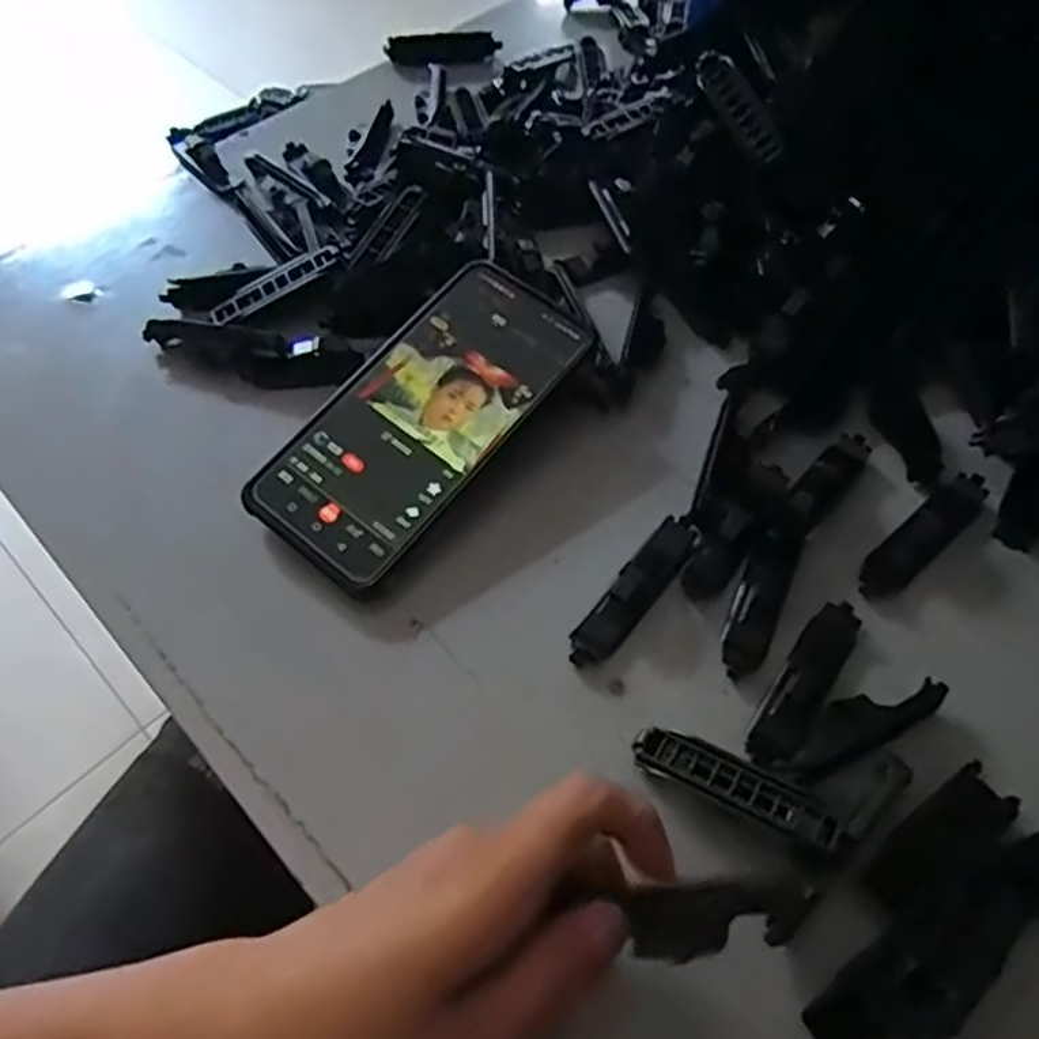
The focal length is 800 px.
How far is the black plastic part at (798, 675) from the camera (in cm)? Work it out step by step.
Edge pixels: (846, 602), (761, 764)
True span across the view ≈ 7.2 cm
Span in pixels = √((846 - 761)² + (764 - 602)²) = 183 px
Depth = focal length · true span / span in pixels = 800 · 7.2 / 183 = 31.5 cm
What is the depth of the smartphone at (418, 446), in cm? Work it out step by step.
Edge pixels: (540, 292), (298, 550)
True span across the view ≈ 16.4 cm
Span in pixels = √((540 - 298)² + (550 - 292)²) = 354 px
Depth = focal length · true span / span in pixels = 800 · 16.4 / 354 = 37.1 cm
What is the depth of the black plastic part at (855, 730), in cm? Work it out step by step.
Edge pixels: (782, 769), (943, 683)
True span across the view ≈ 6.9 cm
Span in pixels = √((943 - 782)² + (769 - 683)²) = 183 px
Depth = focal length · true span / span in pixels = 800 · 6.9 / 183 = 30.2 cm
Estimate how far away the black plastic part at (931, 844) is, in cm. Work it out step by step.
Edge pixels: (888, 907), (1013, 796)
True span across the view ≈ 5.9 cm
Span in pixels = √((1013 - 888)² + (907 - 796)²) = 167 px
Depth = focal length · true span / span in pixels = 800 · 5.9 / 167 = 28.3 cm
